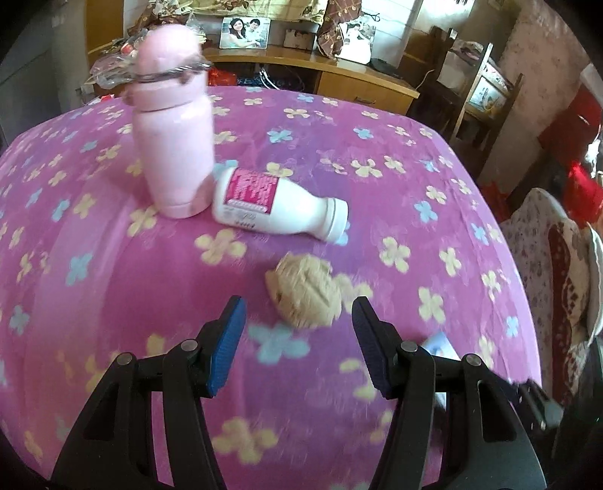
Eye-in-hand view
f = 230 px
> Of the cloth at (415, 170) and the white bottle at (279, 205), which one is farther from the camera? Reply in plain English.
When the white bottle at (279, 205) and the cloth at (415, 170) are compared by camera distance, the farther is the cloth.
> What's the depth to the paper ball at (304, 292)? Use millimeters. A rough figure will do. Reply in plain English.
The camera sees the paper ball at (304, 292) at a depth of 139 millimeters.
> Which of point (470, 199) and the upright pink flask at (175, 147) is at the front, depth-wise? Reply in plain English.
The nearer to the camera, of point (470, 199) and the upright pink flask at (175, 147), is the upright pink flask at (175, 147).
